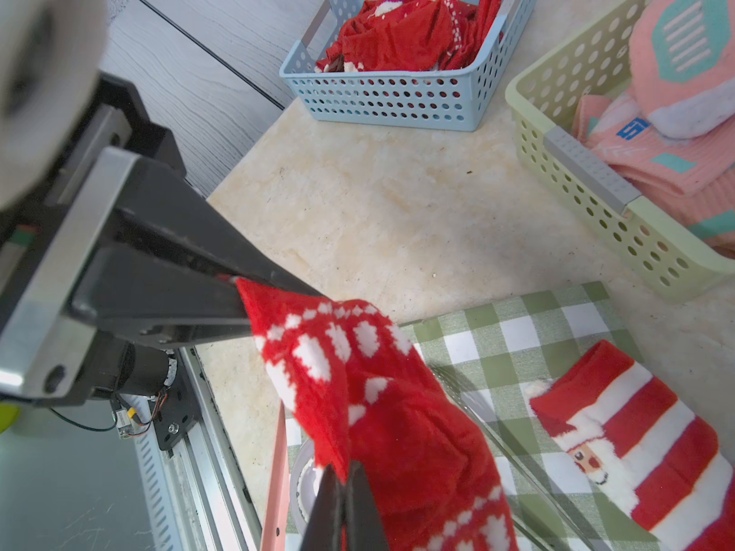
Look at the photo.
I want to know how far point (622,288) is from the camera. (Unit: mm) Roughly 269 mm.
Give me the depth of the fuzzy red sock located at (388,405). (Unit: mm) 101 mm from the camera.
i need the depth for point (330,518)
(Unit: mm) It's 67 mm away.
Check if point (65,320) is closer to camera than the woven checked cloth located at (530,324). Yes.
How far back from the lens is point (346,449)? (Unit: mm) It's about 80 mm away.
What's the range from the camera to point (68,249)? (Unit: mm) Approximately 76 mm.
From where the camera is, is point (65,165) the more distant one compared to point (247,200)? No.
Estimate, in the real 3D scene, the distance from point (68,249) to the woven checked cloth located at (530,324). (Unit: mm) About 287 mm, straight-line.
